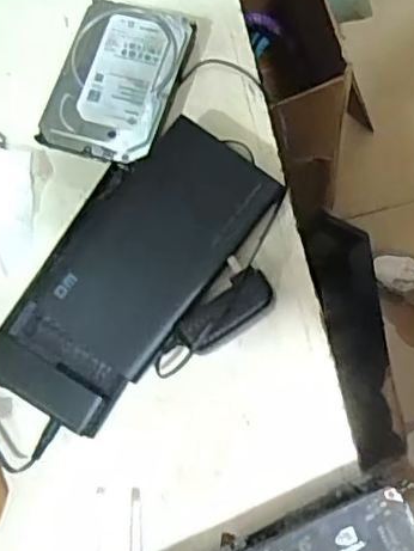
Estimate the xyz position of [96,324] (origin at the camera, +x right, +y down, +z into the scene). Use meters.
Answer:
(-0.083, 0.036, 0.542)

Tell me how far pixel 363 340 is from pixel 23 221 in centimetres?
59.8

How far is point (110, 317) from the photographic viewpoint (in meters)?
0.542

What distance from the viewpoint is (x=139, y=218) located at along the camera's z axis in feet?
1.818

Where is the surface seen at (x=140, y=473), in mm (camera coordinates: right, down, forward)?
(-46, 143, 520)

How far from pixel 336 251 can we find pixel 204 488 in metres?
0.591

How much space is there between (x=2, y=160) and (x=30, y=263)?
0.091 metres

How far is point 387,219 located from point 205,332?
907 mm

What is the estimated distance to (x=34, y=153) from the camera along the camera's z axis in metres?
0.577

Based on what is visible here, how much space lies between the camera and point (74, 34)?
60.4 centimetres

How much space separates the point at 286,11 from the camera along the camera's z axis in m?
1.091

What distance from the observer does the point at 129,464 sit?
20.61 inches

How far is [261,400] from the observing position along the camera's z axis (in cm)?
52.9

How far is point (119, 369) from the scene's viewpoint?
20.90 inches

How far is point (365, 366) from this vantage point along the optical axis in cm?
99.1

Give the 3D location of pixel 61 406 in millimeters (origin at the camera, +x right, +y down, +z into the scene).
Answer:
(-103, 93, 517)

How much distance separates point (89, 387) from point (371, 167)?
0.989 metres

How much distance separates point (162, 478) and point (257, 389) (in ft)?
0.308
